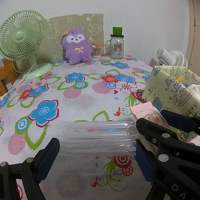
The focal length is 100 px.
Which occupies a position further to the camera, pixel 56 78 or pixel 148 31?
pixel 148 31

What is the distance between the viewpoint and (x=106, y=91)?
0.286 metres

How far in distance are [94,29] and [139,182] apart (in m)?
0.693

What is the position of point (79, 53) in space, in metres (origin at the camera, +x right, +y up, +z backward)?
(-0.095, 0.226, -0.453)

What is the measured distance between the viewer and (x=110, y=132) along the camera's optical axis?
0.398 ft

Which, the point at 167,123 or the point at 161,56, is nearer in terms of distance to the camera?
the point at 167,123

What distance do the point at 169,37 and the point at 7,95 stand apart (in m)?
1.249

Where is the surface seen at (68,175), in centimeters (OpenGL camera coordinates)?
(-4.7, -11.2, -11.9)

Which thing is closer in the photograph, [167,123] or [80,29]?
[167,123]

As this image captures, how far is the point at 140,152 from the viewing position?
3.16 inches

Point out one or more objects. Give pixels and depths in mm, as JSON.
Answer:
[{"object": "air cushion", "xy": [97, 138], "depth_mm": 116}]

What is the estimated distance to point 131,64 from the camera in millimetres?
473

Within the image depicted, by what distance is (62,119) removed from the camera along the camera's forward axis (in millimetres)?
206

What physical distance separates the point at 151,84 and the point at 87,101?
0.154m

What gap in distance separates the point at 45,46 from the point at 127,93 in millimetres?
522

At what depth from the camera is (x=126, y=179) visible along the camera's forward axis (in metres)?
0.114

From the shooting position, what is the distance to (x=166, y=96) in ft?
0.557

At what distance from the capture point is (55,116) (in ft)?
0.704
